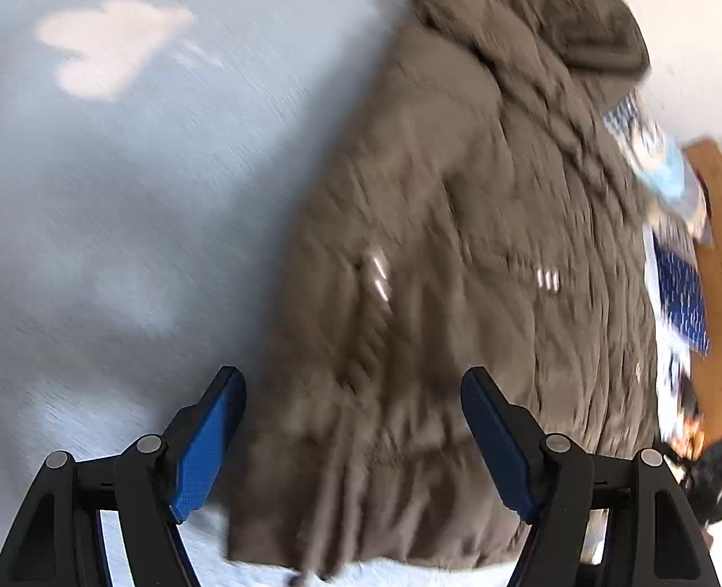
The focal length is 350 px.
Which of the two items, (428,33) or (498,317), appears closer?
(498,317)

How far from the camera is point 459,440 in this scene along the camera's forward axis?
127 millimetres

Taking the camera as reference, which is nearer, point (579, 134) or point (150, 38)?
point (150, 38)

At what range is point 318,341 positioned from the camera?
0.114 m

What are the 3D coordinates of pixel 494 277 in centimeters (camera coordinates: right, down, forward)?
(6.5, -0.7, 16.6)

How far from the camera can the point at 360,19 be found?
0.211 metres

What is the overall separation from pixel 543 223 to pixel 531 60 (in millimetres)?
142

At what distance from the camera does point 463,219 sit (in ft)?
0.549

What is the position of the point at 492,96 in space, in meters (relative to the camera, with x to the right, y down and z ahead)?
(0.098, -0.145, 0.221)

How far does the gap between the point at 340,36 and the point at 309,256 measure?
0.176m

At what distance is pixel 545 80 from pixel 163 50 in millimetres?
285

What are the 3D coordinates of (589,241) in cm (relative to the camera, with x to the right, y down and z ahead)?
(20.6, -4.5, 26.9)

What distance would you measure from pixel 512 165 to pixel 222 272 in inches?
7.48

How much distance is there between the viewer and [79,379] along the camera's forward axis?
9.4 cm

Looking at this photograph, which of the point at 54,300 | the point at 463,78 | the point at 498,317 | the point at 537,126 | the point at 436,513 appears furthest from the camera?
the point at 537,126

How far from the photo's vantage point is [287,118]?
15.9 cm

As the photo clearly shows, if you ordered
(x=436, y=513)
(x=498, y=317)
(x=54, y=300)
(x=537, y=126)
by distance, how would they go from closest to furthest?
(x=54, y=300) → (x=436, y=513) → (x=498, y=317) → (x=537, y=126)

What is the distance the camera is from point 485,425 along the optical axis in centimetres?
9.5

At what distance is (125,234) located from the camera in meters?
0.112

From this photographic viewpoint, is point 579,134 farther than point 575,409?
Yes

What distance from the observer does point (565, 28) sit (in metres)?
0.402

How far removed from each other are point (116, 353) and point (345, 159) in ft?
0.385

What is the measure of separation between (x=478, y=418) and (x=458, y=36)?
253mm
